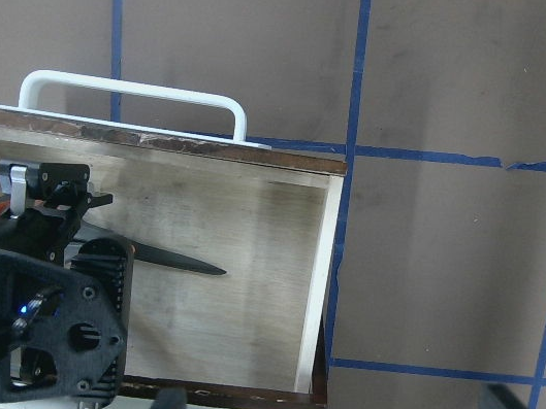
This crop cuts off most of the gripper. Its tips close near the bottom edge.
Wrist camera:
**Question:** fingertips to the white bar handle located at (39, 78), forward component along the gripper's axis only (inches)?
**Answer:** Still 7.8 inches.

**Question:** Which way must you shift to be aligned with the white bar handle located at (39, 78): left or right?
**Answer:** Looks like left.

